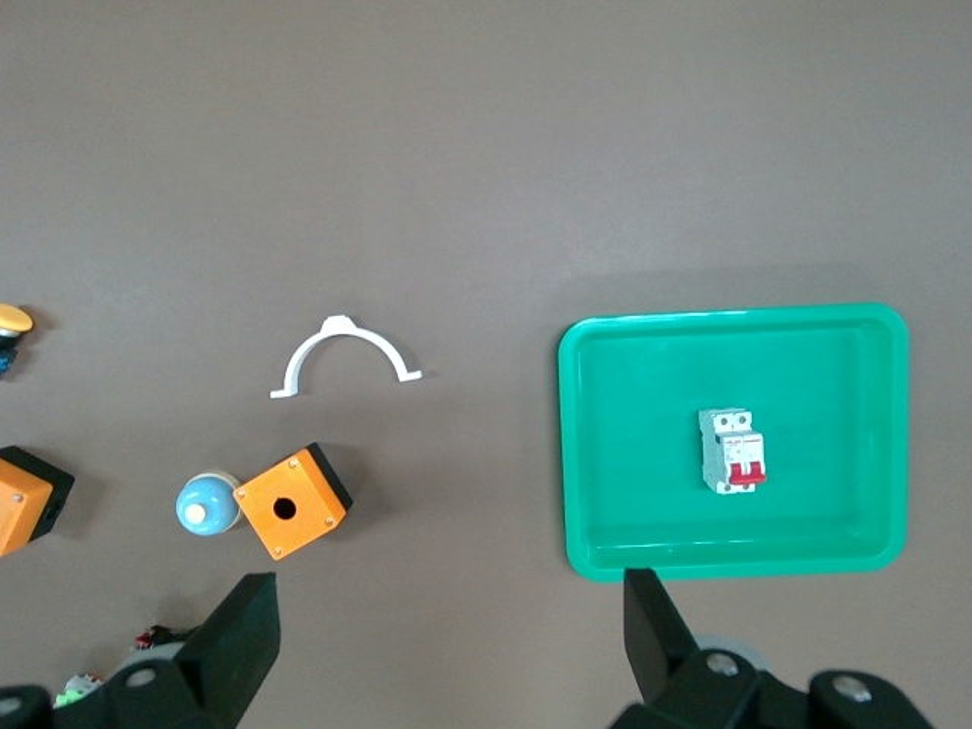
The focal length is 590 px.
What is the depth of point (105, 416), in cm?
60.8
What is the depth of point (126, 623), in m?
0.630
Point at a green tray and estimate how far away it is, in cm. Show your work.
Location: (817, 372)
Edges: (562, 449), (906, 435)
Span in the image = √((906 - 562)² + (449 - 435)²) = 344 px
Physical span ≈ 33.0 cm
Depth = focal length · physical span / span in the image = 590 · 33.0 / 344 = 56.6 cm
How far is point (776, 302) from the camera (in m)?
0.578
